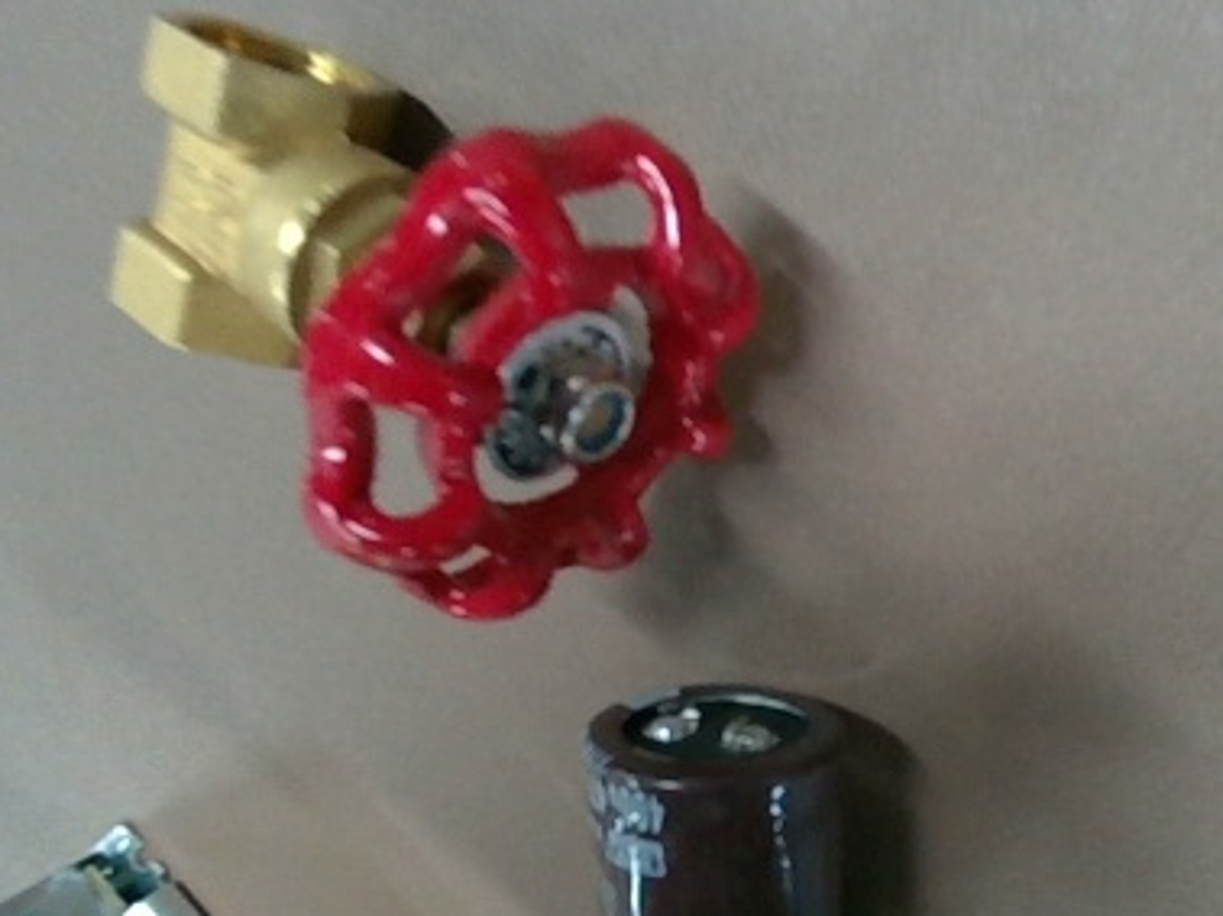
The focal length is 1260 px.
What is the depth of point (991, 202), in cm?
13.1
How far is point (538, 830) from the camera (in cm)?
17.6
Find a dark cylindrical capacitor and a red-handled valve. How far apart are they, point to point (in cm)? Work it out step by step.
Dark cylindrical capacitor: pixel (716, 778), depth: about 13.3 cm
Red-handled valve: pixel (551, 402), depth: about 12.0 cm
Gap in the image plane: about 4.1 cm
Depth gap = 13.3 - 12.0 = 1.3 cm
Distance = sqrt(gap in the image plane^2 + depth gap^2) = sqrt(4.1^2 + 1.3^2) = 4.3 cm
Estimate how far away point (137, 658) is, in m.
0.19
